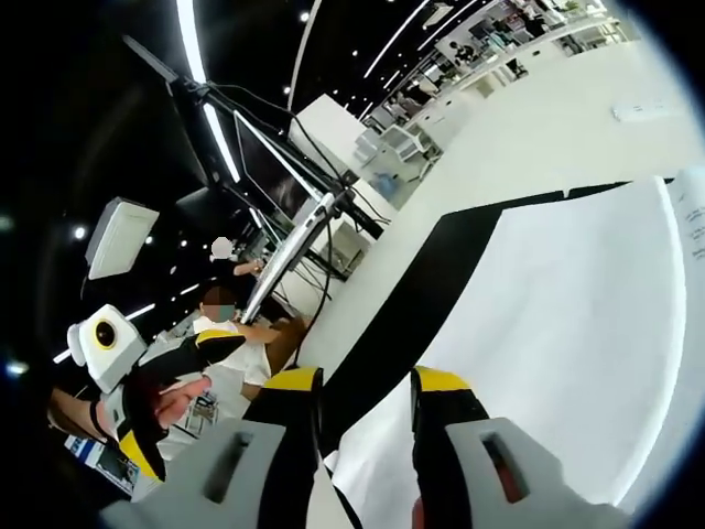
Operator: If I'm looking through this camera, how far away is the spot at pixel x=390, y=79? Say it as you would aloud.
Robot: four hundred one centimetres
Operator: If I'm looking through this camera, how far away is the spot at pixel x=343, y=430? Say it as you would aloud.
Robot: eighteen centimetres
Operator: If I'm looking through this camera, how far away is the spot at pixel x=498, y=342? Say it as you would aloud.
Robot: thirteen centimetres
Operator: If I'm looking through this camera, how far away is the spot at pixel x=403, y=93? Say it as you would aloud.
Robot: three hundred eighty centimetres
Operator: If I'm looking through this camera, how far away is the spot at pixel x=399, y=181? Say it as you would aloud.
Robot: three hundred sixty-eight centimetres
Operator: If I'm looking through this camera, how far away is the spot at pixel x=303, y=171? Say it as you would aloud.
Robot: thirty-six centimetres
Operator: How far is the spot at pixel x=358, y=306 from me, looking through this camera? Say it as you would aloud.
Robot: thirty-three centimetres
